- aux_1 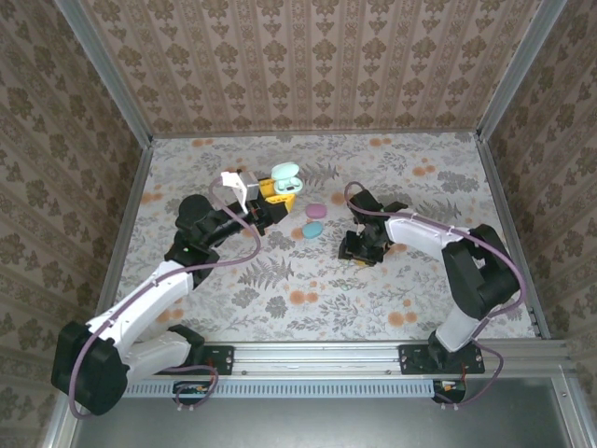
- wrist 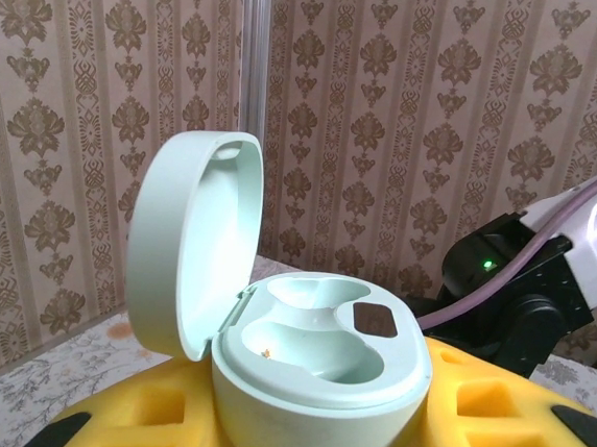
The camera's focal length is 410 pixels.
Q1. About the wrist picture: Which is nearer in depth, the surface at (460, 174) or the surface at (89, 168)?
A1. surface at (89, 168)

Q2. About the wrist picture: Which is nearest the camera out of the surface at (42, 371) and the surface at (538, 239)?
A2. surface at (538, 239)

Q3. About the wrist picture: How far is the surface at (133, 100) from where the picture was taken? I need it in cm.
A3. 62.9

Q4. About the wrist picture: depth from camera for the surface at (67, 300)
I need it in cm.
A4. 61.9

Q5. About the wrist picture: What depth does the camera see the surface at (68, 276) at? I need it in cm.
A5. 61.1

